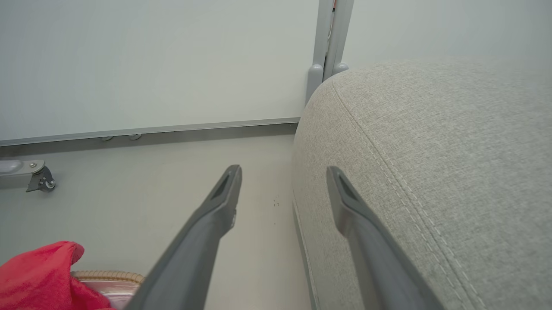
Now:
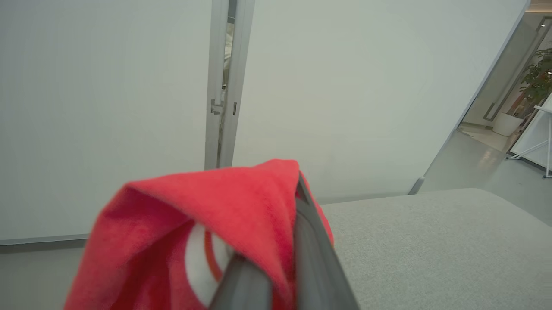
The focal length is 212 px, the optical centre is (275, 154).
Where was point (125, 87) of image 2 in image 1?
out of view
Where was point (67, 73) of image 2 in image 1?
out of view
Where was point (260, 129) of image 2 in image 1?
out of view
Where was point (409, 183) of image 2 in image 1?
out of view
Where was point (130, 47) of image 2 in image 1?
out of view
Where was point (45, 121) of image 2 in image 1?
out of view
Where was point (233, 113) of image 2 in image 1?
out of view
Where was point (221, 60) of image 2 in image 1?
out of view
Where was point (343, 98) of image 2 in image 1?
out of view
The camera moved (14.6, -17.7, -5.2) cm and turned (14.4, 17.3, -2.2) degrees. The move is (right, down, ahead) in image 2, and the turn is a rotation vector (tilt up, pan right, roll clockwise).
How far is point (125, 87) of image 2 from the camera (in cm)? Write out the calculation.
In image 1: out of view, so can't triangulate
Depth ≈ 44.5 cm
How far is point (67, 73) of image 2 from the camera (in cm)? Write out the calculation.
In image 1: out of view, so can't triangulate
Depth ≈ 39.7 cm
